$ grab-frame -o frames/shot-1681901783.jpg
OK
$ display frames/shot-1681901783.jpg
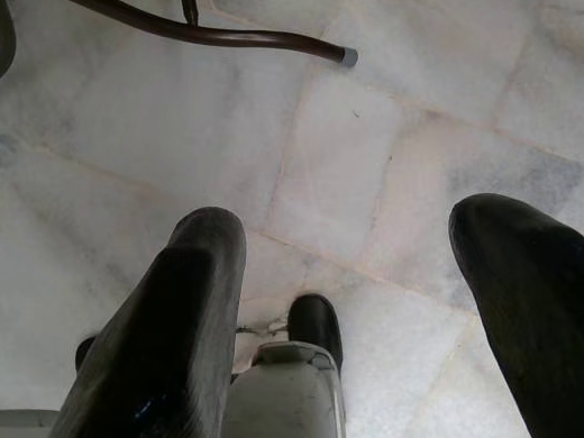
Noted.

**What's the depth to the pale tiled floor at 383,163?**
Around 64.1 cm.

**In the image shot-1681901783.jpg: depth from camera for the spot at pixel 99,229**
67.3 cm, roughly.

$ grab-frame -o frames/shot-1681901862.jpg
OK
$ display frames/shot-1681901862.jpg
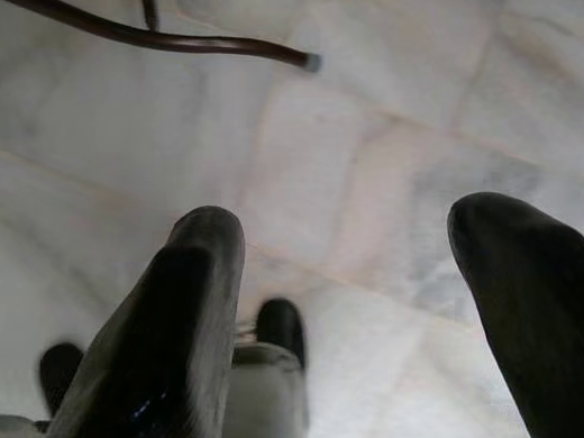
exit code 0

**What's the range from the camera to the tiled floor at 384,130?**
Estimated at 64.6 cm.

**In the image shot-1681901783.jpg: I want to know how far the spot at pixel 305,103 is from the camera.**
The spot at pixel 305,103 sits about 65.4 cm away.

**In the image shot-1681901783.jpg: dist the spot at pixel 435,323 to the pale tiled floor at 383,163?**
It comes to 23.1 cm.

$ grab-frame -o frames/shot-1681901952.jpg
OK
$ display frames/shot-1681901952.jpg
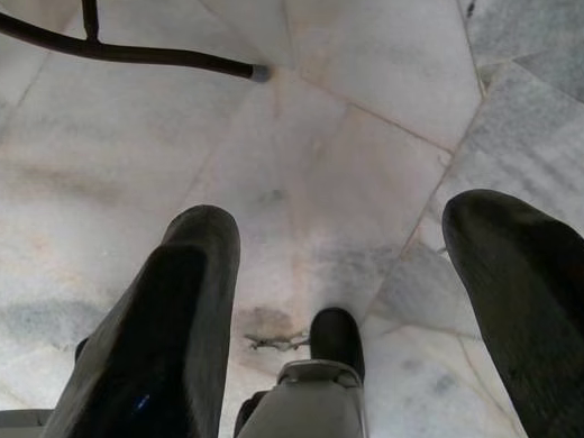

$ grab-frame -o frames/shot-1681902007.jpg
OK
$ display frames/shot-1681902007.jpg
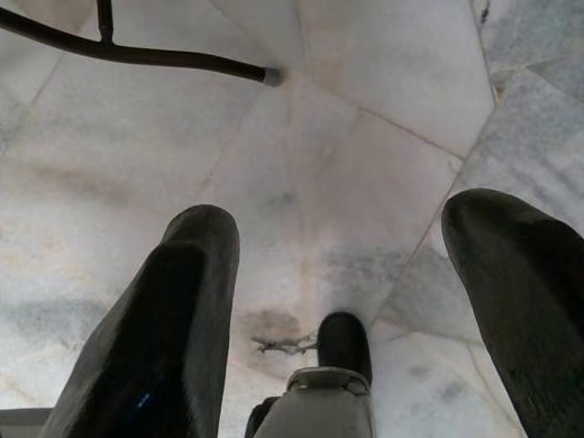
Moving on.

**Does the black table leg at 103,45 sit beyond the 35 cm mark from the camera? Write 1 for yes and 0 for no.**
1

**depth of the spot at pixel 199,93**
Around 69.1 cm.

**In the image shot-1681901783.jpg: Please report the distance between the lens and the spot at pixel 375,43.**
Maybe 65.1 cm.

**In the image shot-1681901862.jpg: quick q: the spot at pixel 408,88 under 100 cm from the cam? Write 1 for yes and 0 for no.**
1

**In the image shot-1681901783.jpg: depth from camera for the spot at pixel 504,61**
Estimated at 63.7 cm.

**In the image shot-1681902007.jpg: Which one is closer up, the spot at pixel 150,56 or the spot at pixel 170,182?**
The spot at pixel 150,56 sits closer.

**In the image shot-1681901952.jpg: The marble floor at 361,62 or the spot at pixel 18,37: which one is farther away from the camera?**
The marble floor at 361,62 is deeper.

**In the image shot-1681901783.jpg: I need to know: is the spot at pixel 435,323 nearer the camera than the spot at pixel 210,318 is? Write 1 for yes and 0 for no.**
0

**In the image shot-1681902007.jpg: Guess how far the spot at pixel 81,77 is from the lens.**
Roughly 71.9 cm.

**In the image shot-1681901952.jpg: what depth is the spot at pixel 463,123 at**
Around 64.0 cm.

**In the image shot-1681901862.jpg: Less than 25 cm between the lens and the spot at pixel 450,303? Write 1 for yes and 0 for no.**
0

